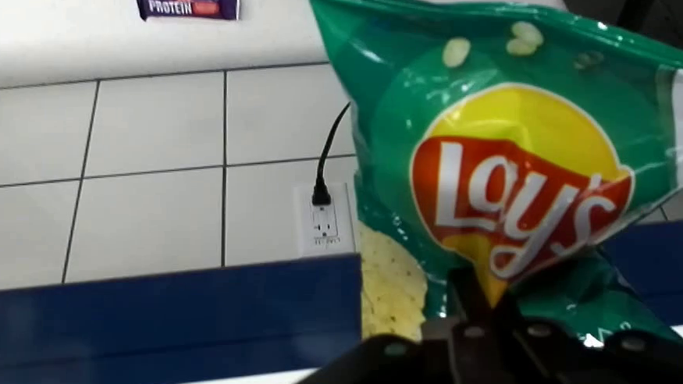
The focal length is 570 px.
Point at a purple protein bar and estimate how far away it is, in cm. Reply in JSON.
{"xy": [189, 6], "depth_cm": 83.3}
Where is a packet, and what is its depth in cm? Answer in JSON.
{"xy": [570, 88], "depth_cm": 13.6}
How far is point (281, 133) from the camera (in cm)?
87.7
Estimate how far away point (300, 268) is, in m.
0.352
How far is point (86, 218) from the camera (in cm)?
80.3
